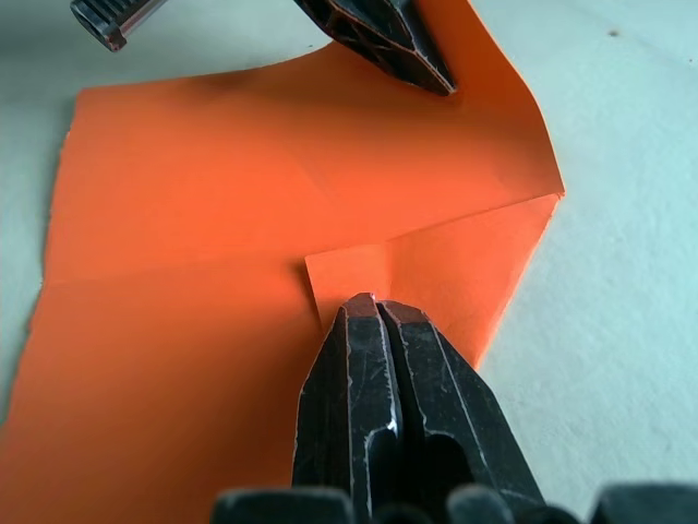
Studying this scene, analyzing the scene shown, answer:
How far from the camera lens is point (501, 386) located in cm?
10.0

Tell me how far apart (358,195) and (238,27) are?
100 millimetres

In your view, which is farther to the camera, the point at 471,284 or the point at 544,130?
the point at 544,130

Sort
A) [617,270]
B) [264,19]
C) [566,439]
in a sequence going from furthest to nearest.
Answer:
[264,19] > [617,270] > [566,439]

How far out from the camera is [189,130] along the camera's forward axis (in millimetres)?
137

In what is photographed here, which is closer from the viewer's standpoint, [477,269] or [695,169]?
[477,269]

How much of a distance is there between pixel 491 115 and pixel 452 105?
1.2 cm

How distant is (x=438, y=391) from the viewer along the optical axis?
0.212ft

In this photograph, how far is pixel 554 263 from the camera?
11.7 cm

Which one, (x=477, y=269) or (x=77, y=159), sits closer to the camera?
(x=477, y=269)

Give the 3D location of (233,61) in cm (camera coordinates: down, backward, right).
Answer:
(-7.4, -15.9, -4.3)

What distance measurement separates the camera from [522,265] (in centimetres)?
11.3

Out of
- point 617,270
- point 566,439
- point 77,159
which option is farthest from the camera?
point 77,159

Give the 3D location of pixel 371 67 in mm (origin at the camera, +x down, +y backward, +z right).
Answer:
(-65, -144, 8)

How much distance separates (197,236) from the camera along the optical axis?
120 mm

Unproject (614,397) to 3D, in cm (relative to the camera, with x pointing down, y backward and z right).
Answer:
(3.3, -9.9, 6.3)

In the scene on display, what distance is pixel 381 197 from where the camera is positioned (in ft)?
0.403

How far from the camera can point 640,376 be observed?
0.333 feet

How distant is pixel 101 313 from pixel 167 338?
2.1 centimetres

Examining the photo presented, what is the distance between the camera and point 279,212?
0.122 metres

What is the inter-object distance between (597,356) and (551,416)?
2.0cm

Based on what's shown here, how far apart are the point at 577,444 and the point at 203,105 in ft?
0.474
